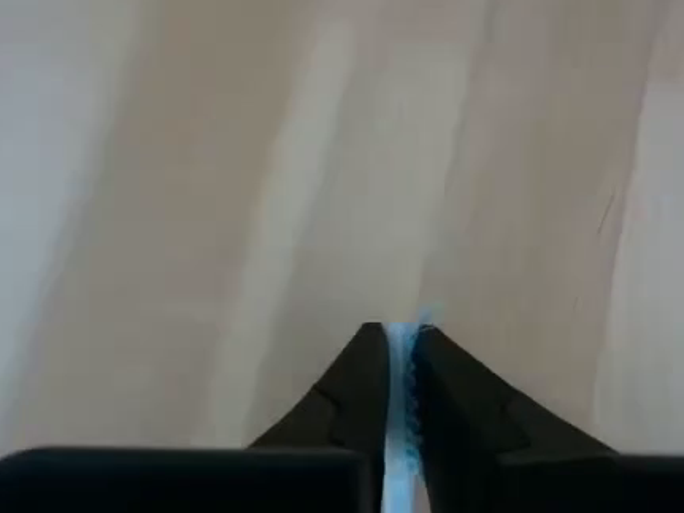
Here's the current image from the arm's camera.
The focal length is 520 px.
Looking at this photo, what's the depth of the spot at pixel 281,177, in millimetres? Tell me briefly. The depth of the spot at pixel 281,177 is 137mm.
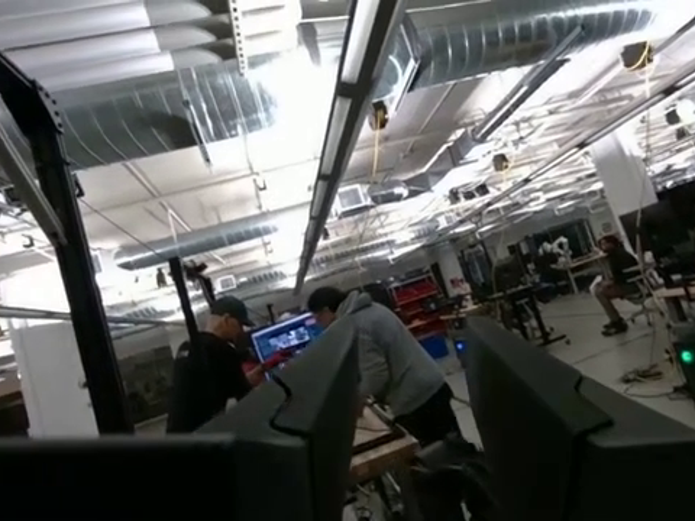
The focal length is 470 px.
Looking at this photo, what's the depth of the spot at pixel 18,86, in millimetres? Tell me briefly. The depth of the spot at pixel 18,86 is 669mm.
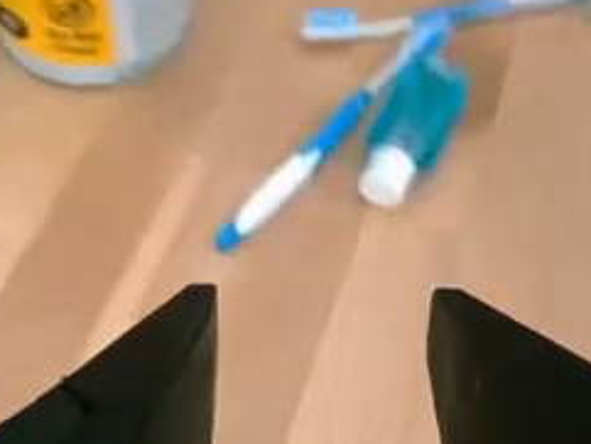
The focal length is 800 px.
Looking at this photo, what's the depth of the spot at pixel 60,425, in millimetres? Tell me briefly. The depth of the spot at pixel 60,425 is 66mm.
